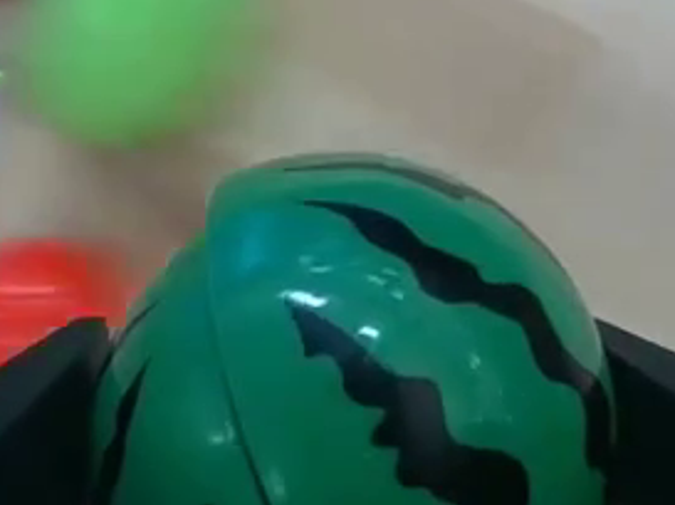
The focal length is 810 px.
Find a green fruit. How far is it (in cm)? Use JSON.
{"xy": [352, 419], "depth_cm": 7.5}
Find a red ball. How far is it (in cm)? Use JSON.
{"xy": [28, 283], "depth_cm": 21.0}
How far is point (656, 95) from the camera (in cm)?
19.9
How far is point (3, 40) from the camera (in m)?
0.26
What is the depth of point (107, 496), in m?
0.08
